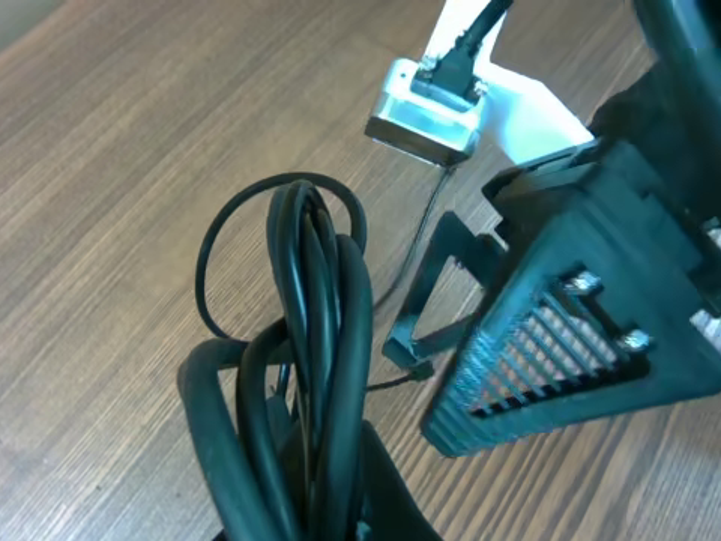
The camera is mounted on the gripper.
The brown wood-grain table located at (36,226) is less than 20cm from camera, true? Return a boolean. Answer: false
